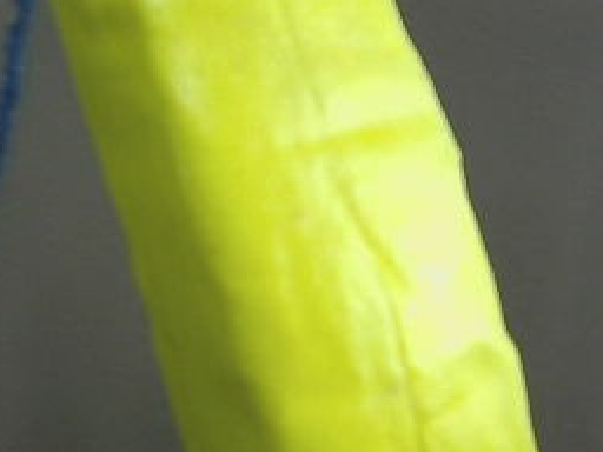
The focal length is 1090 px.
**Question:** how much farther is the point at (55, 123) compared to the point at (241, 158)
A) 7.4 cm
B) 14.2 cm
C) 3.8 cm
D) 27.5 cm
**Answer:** D)

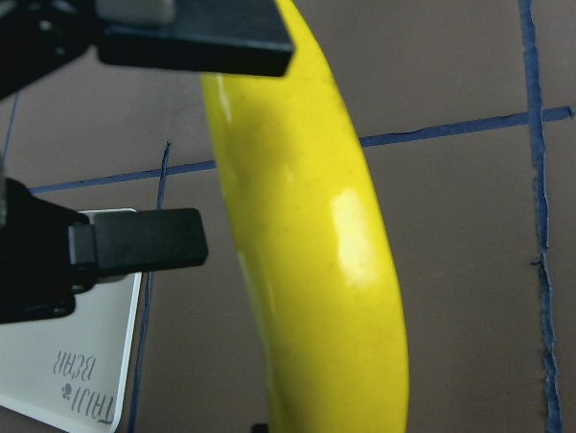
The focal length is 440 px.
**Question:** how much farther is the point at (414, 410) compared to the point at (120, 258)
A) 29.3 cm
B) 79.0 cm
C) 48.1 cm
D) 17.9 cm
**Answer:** D)

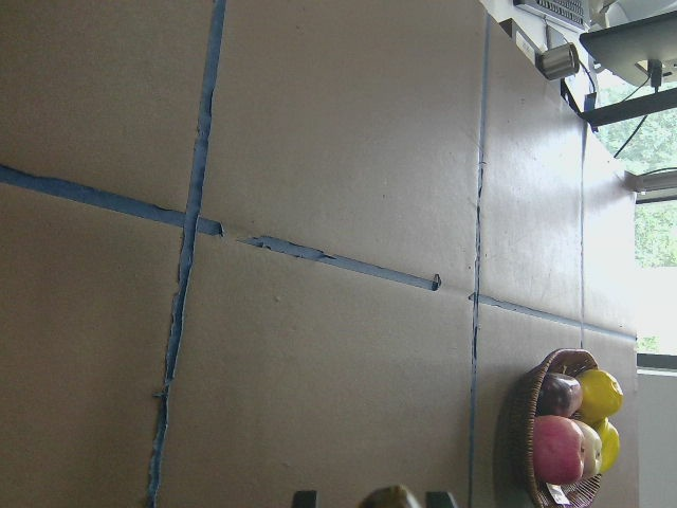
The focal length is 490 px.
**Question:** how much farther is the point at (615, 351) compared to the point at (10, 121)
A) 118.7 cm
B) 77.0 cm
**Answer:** B)

